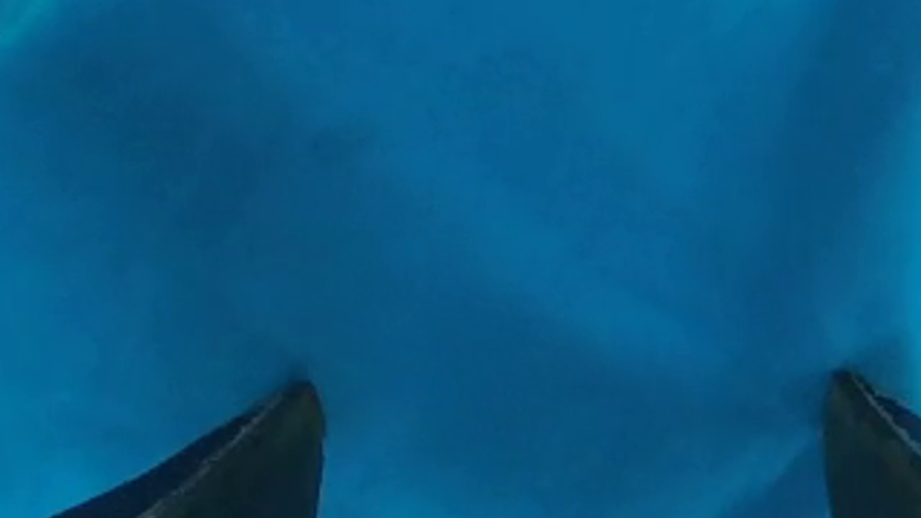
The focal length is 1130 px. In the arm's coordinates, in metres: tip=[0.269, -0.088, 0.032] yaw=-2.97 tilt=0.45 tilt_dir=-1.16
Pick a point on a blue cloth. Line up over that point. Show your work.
Blue cloth: at (559, 21)
Spot straight below the gripper: (571, 396)
Error right in the image ≈ -0.001 m
Error up in the image ≈ 0.050 m
Image right, in the arm's axes = (cos(yaw), sin(yaw)) = (cos(-2.97), sin(-2.97)) = (-0.985, -0.171)
Image up, in the arm's axes = (-sin(yaw), cos(yaw)) = (0.171, -0.985)
Move = error right * image right + error up * image up = -0.001 * (-0.985, -0.171) + 0.050 * (0.171, -0.985) = (0.010, -0.049) m
Target = tip + move = (0.269, -0.088) + (0.010, -0.049) = (0.279, -0.137) m
Distance to move = sqrt(0.010^2 + (-0.049)^2) = 0.050 m
Lined up to begin with (within 0.02 m)? 0.050 >= 0.02, so no
